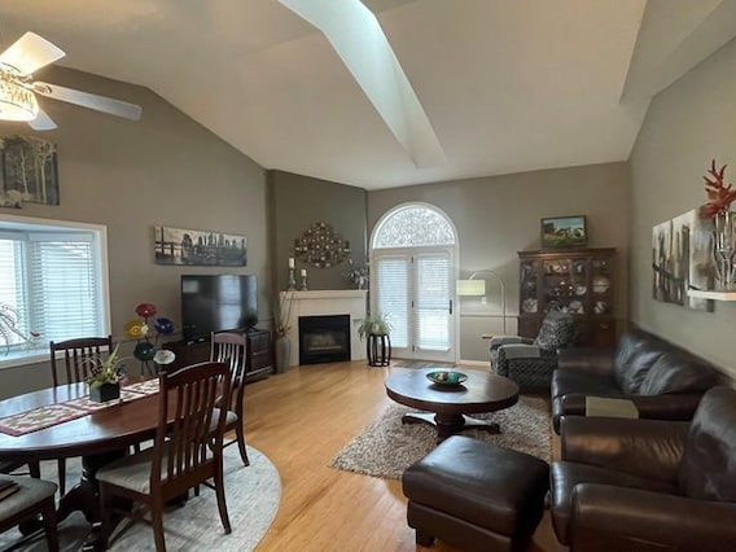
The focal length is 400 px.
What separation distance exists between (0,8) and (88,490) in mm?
3493

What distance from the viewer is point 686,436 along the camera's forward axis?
2.11 metres

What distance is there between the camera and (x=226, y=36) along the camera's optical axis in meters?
3.51

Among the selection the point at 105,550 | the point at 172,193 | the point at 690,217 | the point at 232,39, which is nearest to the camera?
the point at 105,550

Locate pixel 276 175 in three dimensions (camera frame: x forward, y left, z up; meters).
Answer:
(6.35, 1.48, 1.62)

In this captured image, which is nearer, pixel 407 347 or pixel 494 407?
pixel 494 407

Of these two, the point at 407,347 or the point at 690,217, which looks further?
the point at 407,347

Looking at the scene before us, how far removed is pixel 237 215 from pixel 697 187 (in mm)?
5220

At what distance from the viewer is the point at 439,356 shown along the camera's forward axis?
6757 millimetres

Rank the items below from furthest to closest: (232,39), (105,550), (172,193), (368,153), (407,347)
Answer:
(407,347) > (368,153) > (172,193) > (232,39) > (105,550)

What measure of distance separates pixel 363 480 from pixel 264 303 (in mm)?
3873

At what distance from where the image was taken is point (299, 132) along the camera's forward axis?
521 cm

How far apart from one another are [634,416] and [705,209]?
1354mm

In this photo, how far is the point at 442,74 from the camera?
395cm

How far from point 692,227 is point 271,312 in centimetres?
531

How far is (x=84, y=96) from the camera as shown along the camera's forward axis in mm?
2361

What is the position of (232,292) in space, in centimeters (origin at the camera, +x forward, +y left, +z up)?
(535, 185, -22)

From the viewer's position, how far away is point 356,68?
4.12 m

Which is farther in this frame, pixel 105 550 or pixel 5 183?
pixel 5 183

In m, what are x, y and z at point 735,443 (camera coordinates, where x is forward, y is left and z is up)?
(1.66, -1.52, -0.69)

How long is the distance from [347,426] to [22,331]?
10.8 feet

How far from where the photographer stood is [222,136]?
549 cm

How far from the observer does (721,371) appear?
2.69 m
